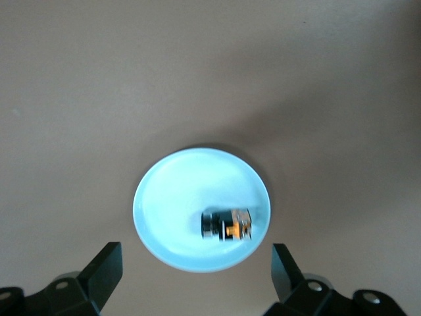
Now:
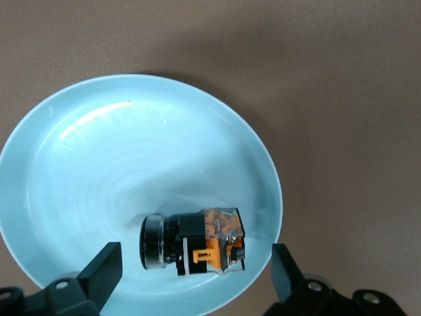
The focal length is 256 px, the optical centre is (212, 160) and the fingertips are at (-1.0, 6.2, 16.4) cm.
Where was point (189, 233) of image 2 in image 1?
[224, 219]
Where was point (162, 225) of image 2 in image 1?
[211, 216]
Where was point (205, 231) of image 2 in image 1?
[232, 219]
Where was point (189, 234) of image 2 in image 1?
[225, 219]
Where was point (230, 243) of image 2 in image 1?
[244, 226]
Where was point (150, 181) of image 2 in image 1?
[204, 195]
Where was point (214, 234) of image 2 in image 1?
[236, 220]
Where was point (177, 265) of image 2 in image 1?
[219, 235]
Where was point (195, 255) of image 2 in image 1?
[227, 229]
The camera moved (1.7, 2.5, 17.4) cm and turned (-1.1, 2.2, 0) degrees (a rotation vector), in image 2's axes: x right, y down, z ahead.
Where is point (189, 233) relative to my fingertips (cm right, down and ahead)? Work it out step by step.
Same point in image 1: (224, 219)
Lens distortion: small
Corrected for the turn = (224, 219) rotated by (1.1, -2.2, 0) degrees = (214, 214)
Parallax in x = 214 - 189 = 25 px
Pixels from centre = 214 - 212 = 2 px
Depth = (focal length * move right - pixels from centre * move ahead) / parallax = (256 * 1.7 - 2 * 17.4) / 25 = (435.2 - 34.8) / 25 = 400.4 / 25 = 16.0 cm
Right of the camera = (x - centre x) * depth / focal length = (189 - 212) * 16.0 / 256 = -1.4 cm
Down from the camera = (y - centre y) * depth / focal length = (233 - 160) * 16.0 / 256 = 4.6 cm
From the fingertips = (right, down, depth) - fingertips = (-1.4, 4.6, 16.0) - (-1.0, 6.2, 16.4) = (-0.4, -1.6, -0.4) cm
Between the fingers? maybe
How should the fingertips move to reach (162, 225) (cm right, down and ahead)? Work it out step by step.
Same point in image 1: (211, 216)
Lens distortion: small
Corrected for the turn = (211, 216) rotated by (1.1, -2.2, 0) degrees = (201, 211)
Parallax in x = 201 - 162 = 39 px
Pixels from centre = 201 - 212 = -11 px
Depth = (focal length * move right - pixels from centre * move ahead) / parallax = (256 * 1.7 - (-11) * 17.4) / 39 = (435.2 - (-191.4)) / 39 = 626.6 / 39 = 16.1 cm
Right of the camera = (x - centre x) * depth / focal length = (162 - 212) * 16.1 / 256 = -3.1 cm
Down from the camera = (y - centre y) * depth / focal length = (225 - 160) * 16.1 / 256 = 4.1 cm
From the fingertips = (right, down, depth) - fingertips = (-3.1, 4.1, 16.1) - (-1.0, 6.2, 16.4) = (-2.1, -2.1, -0.3) cm
Between the fingers? no
